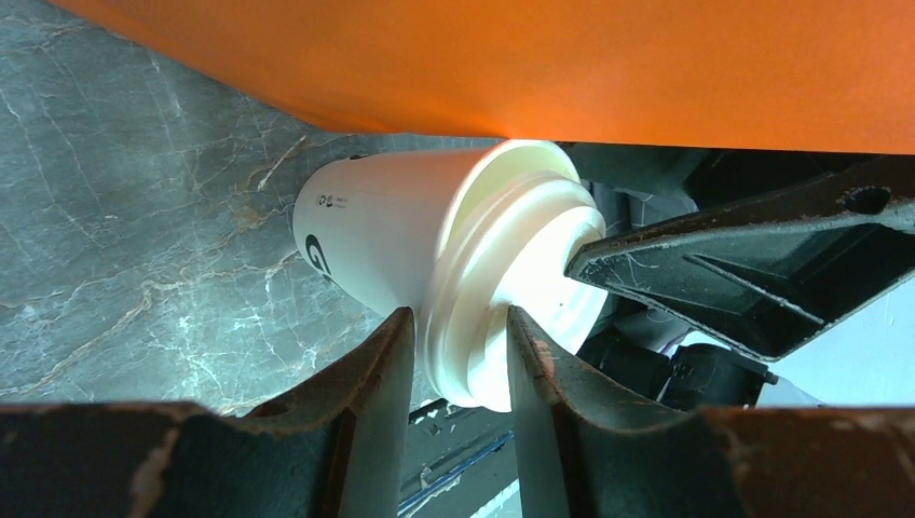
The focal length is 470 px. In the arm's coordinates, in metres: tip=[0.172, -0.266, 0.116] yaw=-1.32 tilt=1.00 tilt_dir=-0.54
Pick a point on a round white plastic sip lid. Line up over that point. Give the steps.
Round white plastic sip lid: pixel (503, 259)
Where the gripper would land: (458, 318)
Error right in the image ≈ 0.002 m
Error up in the image ≈ 0.022 m
Image right, in the arm's axes = (cos(yaw), sin(yaw)) = (cos(-1.32), sin(-1.32)) = (0.248, -0.969)
Image up, in the arm's axes = (-sin(yaw), cos(yaw)) = (0.969, 0.248)
Move = error right × image right + error up × image up = 0.002 × (0.248, -0.969) + 0.022 × (0.969, 0.248) = (0.022, 0.004) m
Goal = tip + move = (0.172, -0.266) + (0.022, 0.004) = (0.194, -0.262) m
Distance to move = √(0.022² + 0.004²) = 0.022 m
Lined up before moving (within 0.02 m)? 0.022 ≥ 0.02, so no
